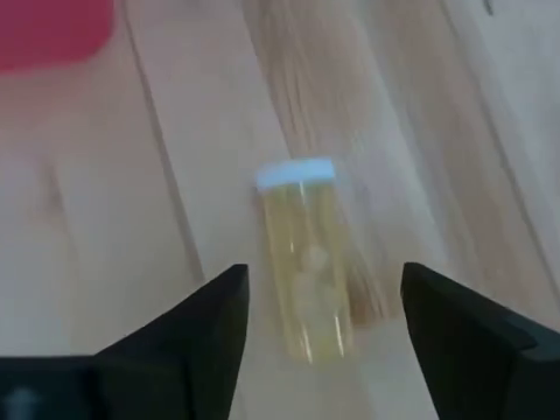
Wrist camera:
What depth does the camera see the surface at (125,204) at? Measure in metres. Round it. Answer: 0.14 meters
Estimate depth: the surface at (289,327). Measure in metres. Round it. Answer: 0.14 meters
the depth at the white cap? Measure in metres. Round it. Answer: 0.14 meters
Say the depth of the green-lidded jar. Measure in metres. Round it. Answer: I'd need a view that shows the green-lidded jar, and this one doesn't.
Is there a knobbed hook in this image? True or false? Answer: false
